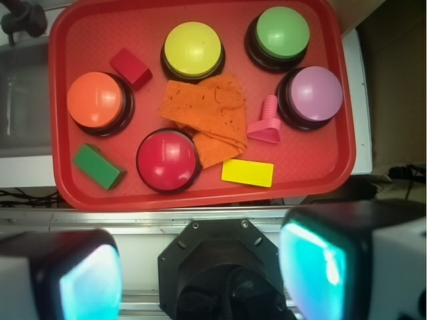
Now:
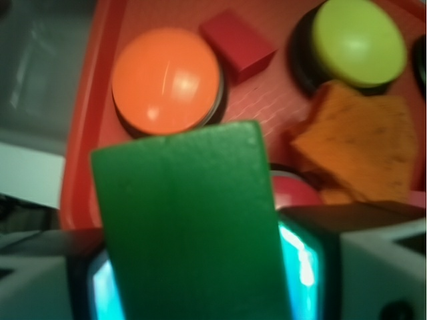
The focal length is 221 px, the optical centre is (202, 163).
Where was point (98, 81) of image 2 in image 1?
[59, 107]
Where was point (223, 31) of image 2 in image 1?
[121, 62]
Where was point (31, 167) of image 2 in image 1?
[32, 166]
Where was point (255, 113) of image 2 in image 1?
[150, 104]
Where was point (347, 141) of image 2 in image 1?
[187, 107]
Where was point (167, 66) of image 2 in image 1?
[93, 91]
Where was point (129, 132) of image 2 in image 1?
[84, 130]
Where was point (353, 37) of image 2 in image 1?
[186, 51]
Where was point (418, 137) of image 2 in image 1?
[253, 92]
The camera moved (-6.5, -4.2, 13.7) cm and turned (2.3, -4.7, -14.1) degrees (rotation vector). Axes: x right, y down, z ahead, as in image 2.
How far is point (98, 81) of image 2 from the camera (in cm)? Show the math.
Same point in image 1: (59, 107)
Lens distortion: too large to triangulate
Depth by eye ≈ 16.6 cm
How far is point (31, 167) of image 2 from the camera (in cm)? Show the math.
Same point in image 1: (32, 166)
Lens distortion: too large to triangulate
Depth by eye ≈ 17.8 cm
